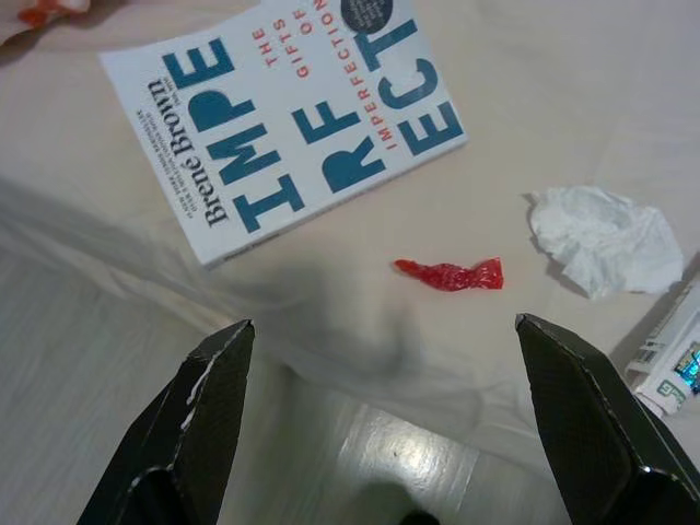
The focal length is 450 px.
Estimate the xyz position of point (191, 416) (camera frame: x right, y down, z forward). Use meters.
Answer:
(-0.027, 0.026, 0.074)

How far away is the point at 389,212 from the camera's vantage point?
0.28 metres

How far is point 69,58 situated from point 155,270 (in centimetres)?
17.0

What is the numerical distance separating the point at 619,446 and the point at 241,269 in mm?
245

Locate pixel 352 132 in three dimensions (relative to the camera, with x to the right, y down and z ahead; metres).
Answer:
(-0.001, -0.082, 0.283)

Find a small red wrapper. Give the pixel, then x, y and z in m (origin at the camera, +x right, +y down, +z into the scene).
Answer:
[451,273], at (0.057, 0.007, 0.264)

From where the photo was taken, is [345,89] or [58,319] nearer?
[345,89]

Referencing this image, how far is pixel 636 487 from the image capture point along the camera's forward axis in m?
0.07

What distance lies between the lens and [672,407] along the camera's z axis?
237 millimetres

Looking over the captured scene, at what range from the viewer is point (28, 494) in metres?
0.67

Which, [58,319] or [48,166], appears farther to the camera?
[58,319]

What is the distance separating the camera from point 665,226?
26.7 centimetres

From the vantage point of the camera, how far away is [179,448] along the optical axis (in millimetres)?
69

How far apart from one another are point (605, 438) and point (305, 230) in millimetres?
224

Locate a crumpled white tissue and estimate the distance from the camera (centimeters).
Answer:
[609,237], 26.7 centimeters

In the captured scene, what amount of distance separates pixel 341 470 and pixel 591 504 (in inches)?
24.81

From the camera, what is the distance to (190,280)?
323 millimetres

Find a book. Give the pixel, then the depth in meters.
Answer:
(287,120), 0.281 meters

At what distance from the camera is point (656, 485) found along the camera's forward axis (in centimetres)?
6.4
